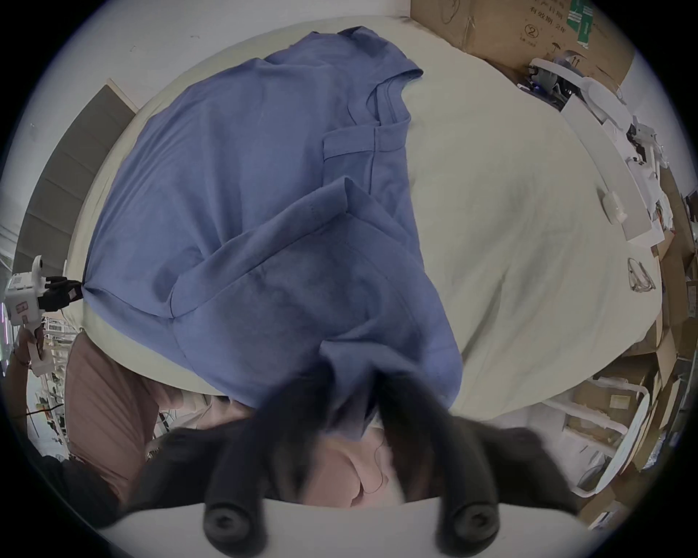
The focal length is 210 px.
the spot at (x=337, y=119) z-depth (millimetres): 145
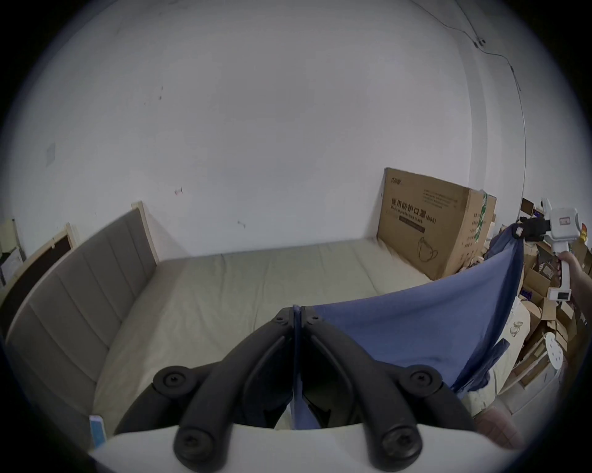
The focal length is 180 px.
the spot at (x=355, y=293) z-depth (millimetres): 678
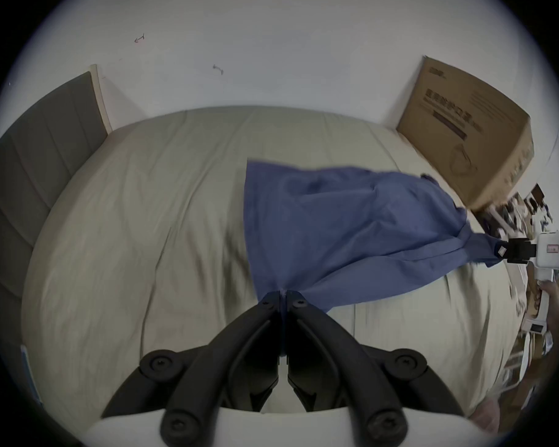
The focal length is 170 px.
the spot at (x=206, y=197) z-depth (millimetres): 273
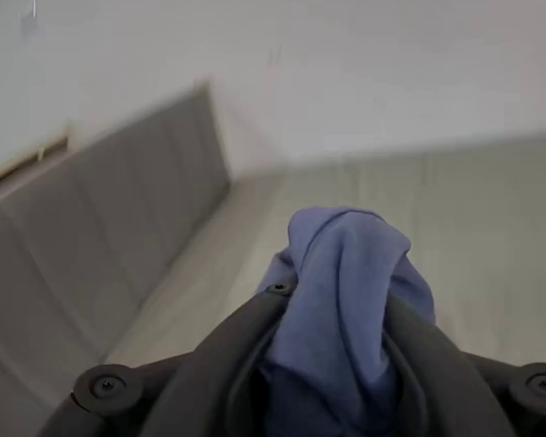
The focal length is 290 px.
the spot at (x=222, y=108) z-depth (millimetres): 1044
